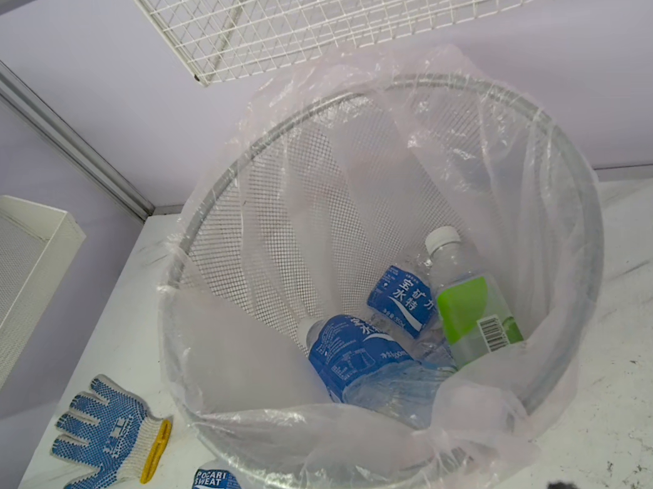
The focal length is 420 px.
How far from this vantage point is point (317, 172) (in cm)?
35.6

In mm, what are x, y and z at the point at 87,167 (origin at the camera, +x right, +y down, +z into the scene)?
(-427, -128, 788)

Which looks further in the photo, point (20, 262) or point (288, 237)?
point (20, 262)

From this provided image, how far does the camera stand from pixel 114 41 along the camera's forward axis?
574mm

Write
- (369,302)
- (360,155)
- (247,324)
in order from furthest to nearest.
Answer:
(369,302) → (360,155) → (247,324)

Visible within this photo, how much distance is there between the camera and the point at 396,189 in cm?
36.6

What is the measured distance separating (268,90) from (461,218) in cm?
18.0

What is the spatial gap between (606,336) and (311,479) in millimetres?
378

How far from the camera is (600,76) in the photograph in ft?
1.462

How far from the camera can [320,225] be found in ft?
1.276

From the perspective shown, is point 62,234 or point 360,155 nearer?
point 360,155

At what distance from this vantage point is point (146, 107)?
0.659 m

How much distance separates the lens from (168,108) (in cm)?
65.0

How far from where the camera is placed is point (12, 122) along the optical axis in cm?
69.7

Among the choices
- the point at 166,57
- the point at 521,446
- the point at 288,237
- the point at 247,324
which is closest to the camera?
the point at 521,446

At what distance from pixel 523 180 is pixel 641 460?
0.925 ft

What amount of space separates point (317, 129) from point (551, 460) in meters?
0.353

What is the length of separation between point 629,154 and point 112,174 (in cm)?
83.5

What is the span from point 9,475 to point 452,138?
0.784 meters

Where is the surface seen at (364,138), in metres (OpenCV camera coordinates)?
(0.031, -0.078, 0.339)

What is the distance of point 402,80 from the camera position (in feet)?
0.996

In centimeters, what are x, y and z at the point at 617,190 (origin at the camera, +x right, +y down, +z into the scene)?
(34.7, -5.9, 49.3)
